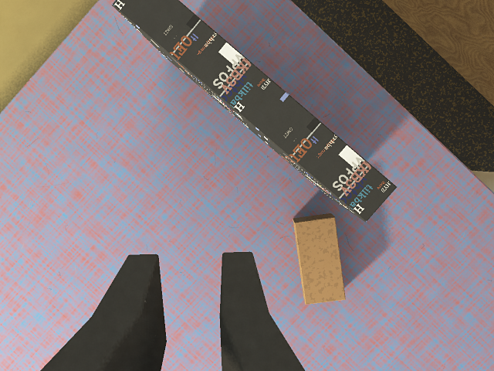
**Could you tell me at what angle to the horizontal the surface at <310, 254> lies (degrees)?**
0

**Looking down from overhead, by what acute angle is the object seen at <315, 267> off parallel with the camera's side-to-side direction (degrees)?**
82

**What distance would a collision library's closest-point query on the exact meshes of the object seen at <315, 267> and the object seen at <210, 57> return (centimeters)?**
1.7

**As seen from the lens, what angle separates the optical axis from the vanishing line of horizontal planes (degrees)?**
86

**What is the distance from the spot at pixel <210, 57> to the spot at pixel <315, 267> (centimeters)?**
27.2

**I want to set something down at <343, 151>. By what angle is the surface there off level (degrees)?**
0

